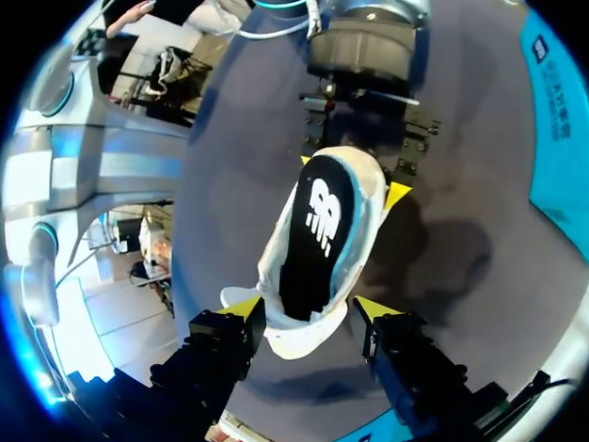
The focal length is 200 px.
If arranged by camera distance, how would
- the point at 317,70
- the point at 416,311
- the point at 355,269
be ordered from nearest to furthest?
the point at 317,70, the point at 355,269, the point at 416,311

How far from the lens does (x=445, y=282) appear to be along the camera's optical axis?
0.606 ft

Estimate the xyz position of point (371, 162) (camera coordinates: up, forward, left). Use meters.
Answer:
(0.048, 0.146, -0.061)

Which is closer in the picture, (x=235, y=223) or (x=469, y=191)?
(x=469, y=191)

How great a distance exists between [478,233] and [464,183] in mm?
64

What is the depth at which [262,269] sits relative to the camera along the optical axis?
0.171m

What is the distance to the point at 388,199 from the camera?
17.9cm

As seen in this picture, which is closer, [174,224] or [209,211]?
[209,211]

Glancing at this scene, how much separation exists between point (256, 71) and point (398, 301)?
0.449m

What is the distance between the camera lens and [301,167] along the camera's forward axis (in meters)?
0.265

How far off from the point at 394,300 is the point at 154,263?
255.7 cm

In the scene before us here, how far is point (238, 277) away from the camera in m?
0.342

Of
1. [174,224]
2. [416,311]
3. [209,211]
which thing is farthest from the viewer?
[174,224]

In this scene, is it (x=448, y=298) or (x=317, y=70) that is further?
(x=448, y=298)

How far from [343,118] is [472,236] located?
224 millimetres

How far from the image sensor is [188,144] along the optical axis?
15.61 inches

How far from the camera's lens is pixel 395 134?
0.202 metres

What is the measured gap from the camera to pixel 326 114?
0.567 ft

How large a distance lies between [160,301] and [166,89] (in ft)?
8.282

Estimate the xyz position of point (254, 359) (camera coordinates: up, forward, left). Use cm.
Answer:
(-30.8, 35.7, 9.6)

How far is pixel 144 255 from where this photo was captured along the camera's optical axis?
75.14 inches

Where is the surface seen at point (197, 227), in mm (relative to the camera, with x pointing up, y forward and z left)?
(-12, 391, 210)

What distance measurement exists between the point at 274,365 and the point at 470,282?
0.386 metres
